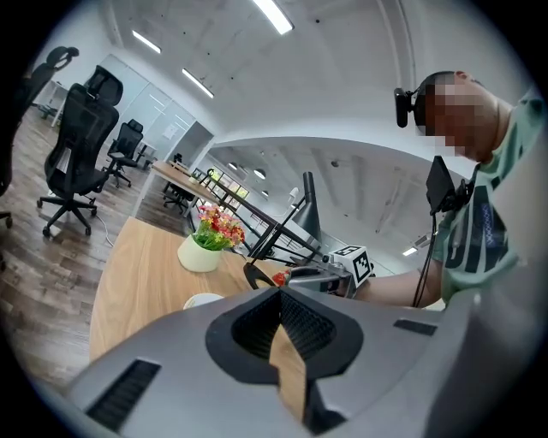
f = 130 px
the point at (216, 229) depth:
0.31 m
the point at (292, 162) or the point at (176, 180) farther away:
the point at (292, 162)
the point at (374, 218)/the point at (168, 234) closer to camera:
the point at (168, 234)
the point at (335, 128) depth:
1.32 m
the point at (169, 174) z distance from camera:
1.20 m
